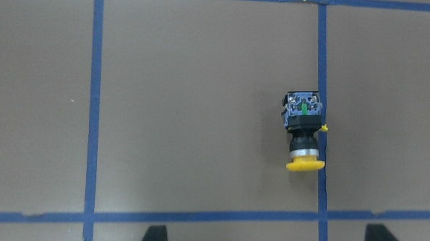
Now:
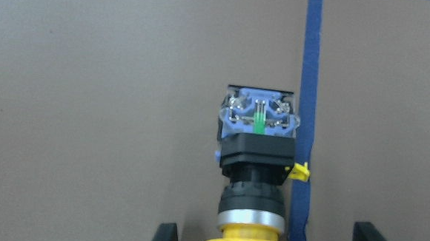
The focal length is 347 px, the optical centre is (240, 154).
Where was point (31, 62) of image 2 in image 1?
[180, 83]
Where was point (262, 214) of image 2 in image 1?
[309, 150]
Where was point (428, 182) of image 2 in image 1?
[383, 122]
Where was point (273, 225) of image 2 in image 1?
[314, 154]
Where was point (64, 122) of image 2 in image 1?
[206, 114]
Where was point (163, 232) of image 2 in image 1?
on the gripper
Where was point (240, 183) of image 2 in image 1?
[300, 138]
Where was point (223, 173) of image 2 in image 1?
[288, 131]
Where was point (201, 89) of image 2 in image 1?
[268, 86]
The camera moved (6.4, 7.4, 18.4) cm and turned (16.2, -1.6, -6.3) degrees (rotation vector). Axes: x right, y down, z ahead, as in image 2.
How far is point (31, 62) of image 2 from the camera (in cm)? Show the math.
Match in image 1: (180, 83)
Lens distortion: small
Without the rotation = (180, 83) rotated by (-16.2, 1.6, 6.3) degrees = (194, 177)
Disparity in x = 194 − 31 = 163 px
Pixels from centre = 194 − 240 = -46 px
Depth = (focal length × move right − pixels from centre × move ahead) / disparity = (347 × 6.4 − (-46) × 18.4) / 163 = (2220.8 − (-846.4)) / 163 = 3067.2 / 163 = 18.8 cm
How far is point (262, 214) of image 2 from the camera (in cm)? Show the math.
Match in image 1: (309, 150)
Lens distortion: small
Without the rotation = (309, 150) rotated by (-16.2, 1.6, 6.3) degrees = (317, 259)
Disparity in x = 317 − 262 = 55 px
Pixels from centre = 317 − 240 = 77 px
Depth = (focal length × move right − pixels from centre × move ahead) / disparity = (347 × 6.4 − 77 × 18.4) / 55 = (2220.8 − 1416.8) / 55 = 804 / 55 = 14.6 cm
